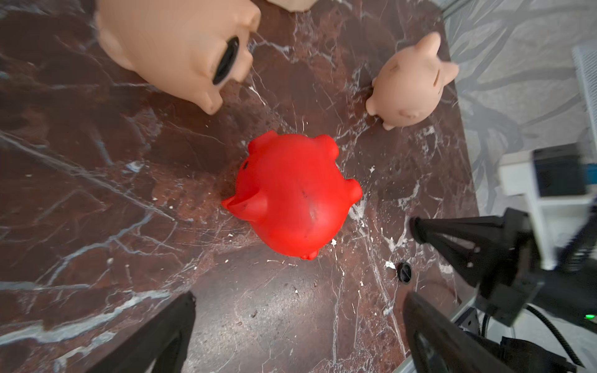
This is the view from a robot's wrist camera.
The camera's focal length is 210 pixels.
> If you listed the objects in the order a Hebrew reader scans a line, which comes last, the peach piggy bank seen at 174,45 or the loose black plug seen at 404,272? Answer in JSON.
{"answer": "the peach piggy bank"}
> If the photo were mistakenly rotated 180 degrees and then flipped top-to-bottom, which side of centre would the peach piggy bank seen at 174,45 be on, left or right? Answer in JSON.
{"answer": "right"}
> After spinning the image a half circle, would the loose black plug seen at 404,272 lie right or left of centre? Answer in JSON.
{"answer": "left"}
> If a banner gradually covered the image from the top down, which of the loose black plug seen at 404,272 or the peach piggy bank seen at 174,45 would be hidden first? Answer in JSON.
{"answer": "the peach piggy bank"}
